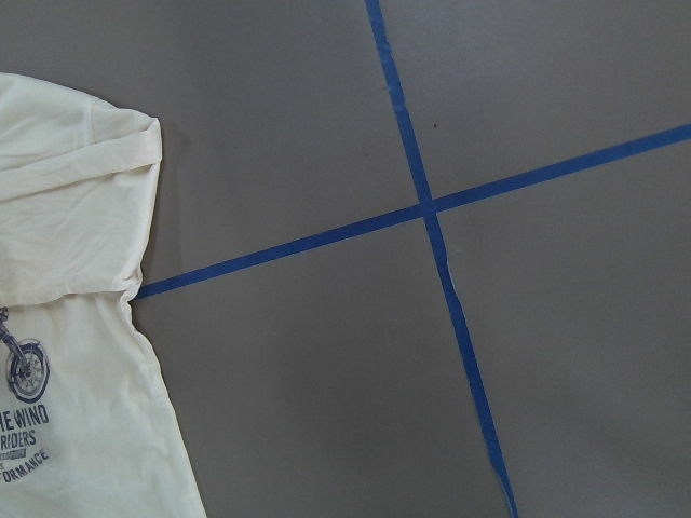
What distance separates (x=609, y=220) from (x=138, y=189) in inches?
14.04

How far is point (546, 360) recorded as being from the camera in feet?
1.171

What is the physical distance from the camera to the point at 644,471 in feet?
1.133

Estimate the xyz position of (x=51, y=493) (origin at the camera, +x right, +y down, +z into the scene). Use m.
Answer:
(-0.257, 0.206, 0.432)

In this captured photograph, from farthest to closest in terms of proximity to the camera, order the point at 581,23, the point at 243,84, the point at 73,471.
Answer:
the point at 73,471
the point at 243,84
the point at 581,23

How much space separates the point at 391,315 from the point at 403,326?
0.039ft

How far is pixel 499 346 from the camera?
36.3 centimetres

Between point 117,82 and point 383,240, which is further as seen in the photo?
point 117,82

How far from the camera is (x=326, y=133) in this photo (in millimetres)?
385

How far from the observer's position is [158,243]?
0.414 metres

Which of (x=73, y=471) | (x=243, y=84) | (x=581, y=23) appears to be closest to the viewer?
(x=581, y=23)

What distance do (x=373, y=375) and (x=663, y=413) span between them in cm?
20.3

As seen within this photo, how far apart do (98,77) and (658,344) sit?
0.482 meters

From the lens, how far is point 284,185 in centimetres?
39.3

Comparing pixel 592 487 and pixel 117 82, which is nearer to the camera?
pixel 592 487

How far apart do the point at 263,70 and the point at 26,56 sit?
0.222m

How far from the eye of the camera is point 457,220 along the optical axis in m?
0.367

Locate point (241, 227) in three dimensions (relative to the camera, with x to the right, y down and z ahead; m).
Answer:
(-0.085, -0.024, 0.400)

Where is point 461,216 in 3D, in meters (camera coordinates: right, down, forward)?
(0.084, -0.030, 0.367)

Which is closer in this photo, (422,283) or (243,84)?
(422,283)

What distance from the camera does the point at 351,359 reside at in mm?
385

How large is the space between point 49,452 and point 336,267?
11.85 inches

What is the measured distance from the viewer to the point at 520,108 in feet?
1.171
